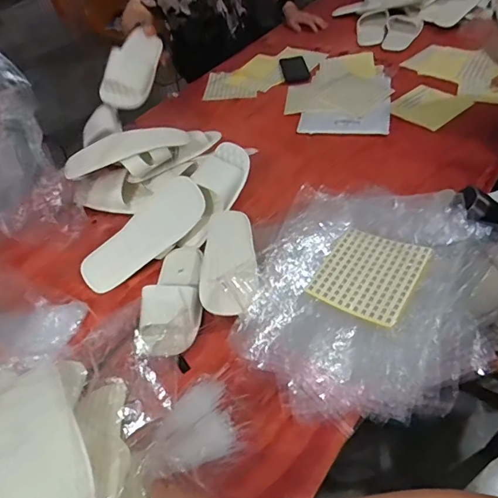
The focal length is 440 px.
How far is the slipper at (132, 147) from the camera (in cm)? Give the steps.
Edge pixels: (63, 172), (187, 132)
Actual span parallel to the image plane ≈ 27.5 cm
Span in pixels = √((187 − 63)² + (172 − 132)²) = 130 px
Distance = focal length × actual span / span in pixels = 440 × 27.5 / 130 = 93.1 cm
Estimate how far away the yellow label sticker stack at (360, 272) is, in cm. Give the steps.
Edge pixels: (388, 238), (348, 313)
Actual span parallel to the image plane ≈ 14.6 cm
Span in pixels = √((388 − 348)² + (313 − 238)²) = 85 px
Distance = focal length × actual span / span in pixels = 440 × 14.6 / 85 = 75.6 cm
